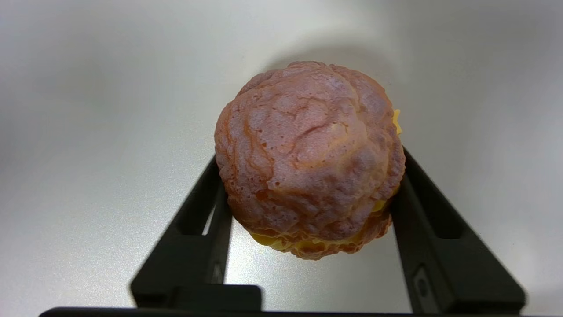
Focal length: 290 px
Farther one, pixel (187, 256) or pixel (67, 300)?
pixel (67, 300)
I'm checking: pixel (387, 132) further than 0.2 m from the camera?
nope
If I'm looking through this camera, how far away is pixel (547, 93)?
0.133 m
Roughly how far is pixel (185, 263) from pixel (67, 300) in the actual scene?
0.124 m
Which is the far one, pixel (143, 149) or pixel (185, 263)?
pixel (143, 149)
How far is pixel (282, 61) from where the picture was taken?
0.133 m
